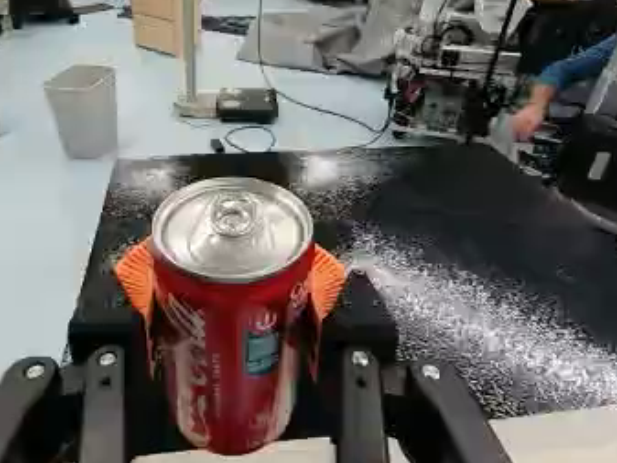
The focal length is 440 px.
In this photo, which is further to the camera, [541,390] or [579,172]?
[579,172]

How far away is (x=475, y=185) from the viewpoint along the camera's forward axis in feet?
1.69

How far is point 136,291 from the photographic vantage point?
0.491 feet

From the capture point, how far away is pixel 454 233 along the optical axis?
445mm

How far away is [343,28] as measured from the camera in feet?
11.95

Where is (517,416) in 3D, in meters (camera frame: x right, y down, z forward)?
(0.123, 0.110, 0.302)

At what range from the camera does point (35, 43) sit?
340.6 cm

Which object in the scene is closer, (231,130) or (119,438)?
(119,438)

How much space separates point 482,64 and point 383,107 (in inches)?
29.33

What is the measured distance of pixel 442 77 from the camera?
2153 millimetres

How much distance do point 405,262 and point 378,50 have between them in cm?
301.3

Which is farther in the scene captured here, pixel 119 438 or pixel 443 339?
pixel 443 339

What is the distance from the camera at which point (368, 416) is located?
0.394 feet

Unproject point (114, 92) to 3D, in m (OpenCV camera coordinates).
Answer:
(-0.920, -0.658, 1.908)

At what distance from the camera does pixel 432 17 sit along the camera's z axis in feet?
7.10

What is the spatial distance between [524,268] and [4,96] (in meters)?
3.07

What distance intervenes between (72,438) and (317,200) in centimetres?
36.2

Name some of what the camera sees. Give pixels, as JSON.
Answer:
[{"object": "red drink can", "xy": [229, 363]}]
